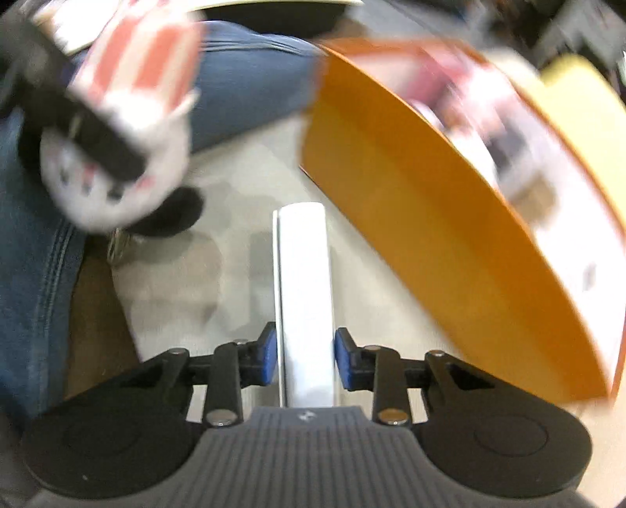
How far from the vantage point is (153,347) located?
17.1 centimetres

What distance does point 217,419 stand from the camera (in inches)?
2.17

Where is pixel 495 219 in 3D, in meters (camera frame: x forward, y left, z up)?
(0.119, -0.089, 0.022)

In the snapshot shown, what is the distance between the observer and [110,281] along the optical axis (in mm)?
180

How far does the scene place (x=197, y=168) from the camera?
23.0 centimetres

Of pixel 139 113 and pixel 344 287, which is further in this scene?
pixel 344 287

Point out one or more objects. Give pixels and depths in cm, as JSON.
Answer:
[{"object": "orange box", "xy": [449, 242], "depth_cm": 15.3}, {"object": "slim white box", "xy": [305, 281], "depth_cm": 13.0}]

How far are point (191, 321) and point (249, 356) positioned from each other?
0.10m

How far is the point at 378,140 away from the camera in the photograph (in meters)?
0.15

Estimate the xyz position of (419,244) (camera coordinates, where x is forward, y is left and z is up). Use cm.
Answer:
(17.5, -6.8, 1.3)

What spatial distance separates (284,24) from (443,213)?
2.379 feet

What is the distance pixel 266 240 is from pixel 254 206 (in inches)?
1.21

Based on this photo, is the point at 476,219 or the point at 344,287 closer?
the point at 476,219

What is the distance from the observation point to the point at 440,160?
128mm

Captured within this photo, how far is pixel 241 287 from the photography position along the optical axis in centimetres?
19.7

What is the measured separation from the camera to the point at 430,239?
0.539 feet

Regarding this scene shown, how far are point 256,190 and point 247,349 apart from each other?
15.4 centimetres

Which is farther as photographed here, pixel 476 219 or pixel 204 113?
pixel 204 113
